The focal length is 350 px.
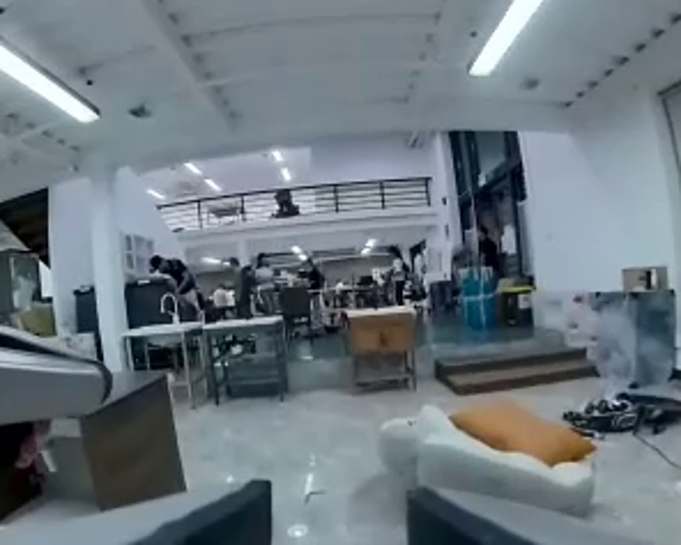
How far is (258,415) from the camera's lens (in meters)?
2.86

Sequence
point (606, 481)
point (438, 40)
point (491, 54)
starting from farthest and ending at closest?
point (438, 40) → point (491, 54) → point (606, 481)

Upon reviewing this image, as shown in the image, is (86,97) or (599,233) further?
(599,233)

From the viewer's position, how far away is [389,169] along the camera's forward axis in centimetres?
795.0

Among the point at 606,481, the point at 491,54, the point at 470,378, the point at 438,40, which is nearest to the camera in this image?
the point at 606,481

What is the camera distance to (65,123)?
2832mm

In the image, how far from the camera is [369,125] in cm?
376.3

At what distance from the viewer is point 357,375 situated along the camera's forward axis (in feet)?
11.40

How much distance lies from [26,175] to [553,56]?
19.626 ft

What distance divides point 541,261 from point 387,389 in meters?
3.25

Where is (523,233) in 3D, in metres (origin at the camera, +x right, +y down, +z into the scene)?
(3.396, -0.770, 6.047)

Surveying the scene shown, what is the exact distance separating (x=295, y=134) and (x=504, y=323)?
4.24 meters

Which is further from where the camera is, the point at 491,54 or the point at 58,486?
the point at 491,54

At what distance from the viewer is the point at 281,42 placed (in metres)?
2.51

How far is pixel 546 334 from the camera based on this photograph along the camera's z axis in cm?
400.3

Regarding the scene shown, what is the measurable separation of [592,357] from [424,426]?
2.91 meters

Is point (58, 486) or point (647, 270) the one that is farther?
point (647, 270)

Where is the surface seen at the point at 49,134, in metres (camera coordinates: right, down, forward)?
(-3.065, -1.549, 2.916)

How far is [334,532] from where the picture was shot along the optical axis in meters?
1.21

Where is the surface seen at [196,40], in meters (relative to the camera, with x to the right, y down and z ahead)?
(-1.073, -1.798, 2.290)

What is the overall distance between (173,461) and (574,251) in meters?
4.80

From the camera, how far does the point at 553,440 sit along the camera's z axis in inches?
46.20

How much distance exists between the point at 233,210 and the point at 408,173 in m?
4.11
